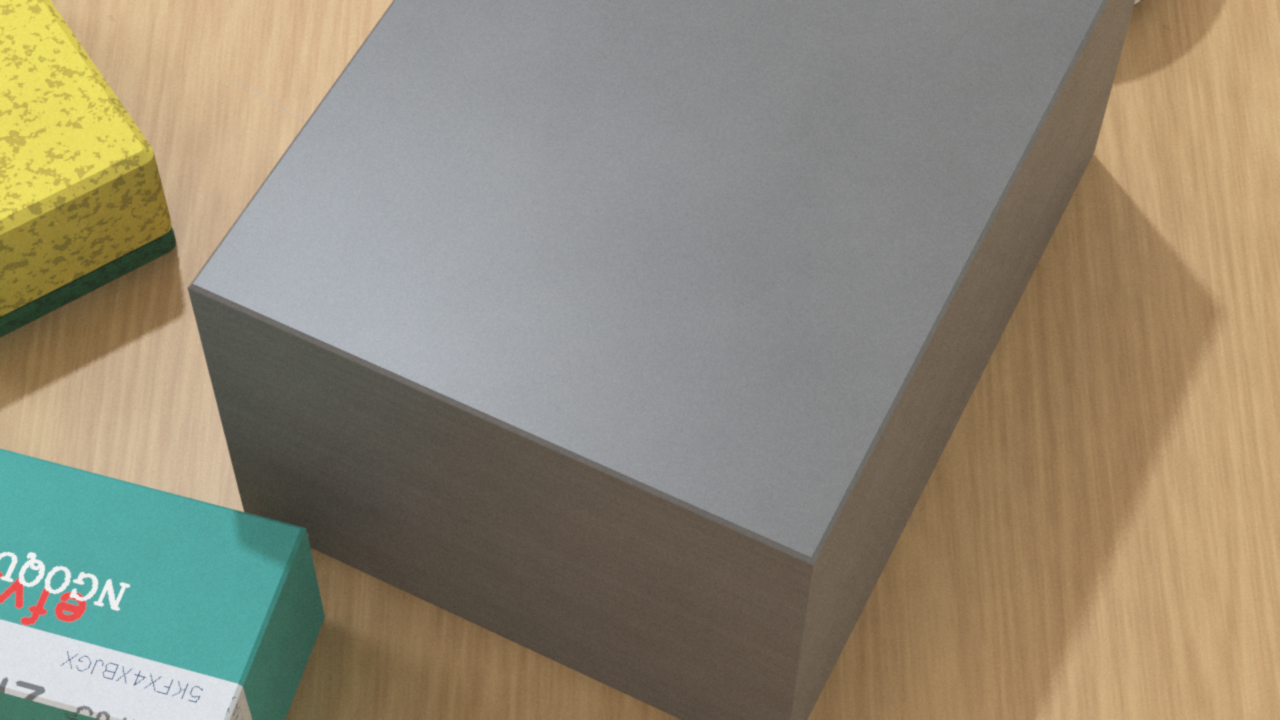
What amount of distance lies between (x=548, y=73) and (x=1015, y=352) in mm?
134

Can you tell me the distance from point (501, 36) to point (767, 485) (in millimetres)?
109

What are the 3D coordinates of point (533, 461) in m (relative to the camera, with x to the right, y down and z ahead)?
(-0.019, 0.018, 0.450)

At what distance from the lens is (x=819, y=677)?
0.502 metres

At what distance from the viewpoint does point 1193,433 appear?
54.8cm

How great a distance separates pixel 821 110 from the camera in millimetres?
482

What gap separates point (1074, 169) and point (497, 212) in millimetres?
154

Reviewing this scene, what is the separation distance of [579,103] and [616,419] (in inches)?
2.73

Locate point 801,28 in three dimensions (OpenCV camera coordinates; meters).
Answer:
(0.031, -0.064, 0.492)

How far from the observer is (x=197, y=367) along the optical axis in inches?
21.81

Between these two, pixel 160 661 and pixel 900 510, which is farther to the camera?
pixel 900 510

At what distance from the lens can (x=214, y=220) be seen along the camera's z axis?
22.62 inches

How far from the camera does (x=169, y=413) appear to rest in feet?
1.797

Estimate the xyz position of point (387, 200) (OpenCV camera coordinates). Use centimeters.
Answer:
(-4.6, -2.9, 47.0)

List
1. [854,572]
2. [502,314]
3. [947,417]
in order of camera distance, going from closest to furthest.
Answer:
[502,314], [854,572], [947,417]

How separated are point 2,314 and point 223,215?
5.5 cm

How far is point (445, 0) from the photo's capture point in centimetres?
49.5

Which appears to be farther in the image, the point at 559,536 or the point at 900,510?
the point at 900,510

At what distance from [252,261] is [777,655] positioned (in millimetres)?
119

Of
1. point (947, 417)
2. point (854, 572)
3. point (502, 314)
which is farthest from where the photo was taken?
point (947, 417)

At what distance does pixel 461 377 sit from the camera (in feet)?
1.476

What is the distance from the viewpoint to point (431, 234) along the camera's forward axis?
1.529 feet
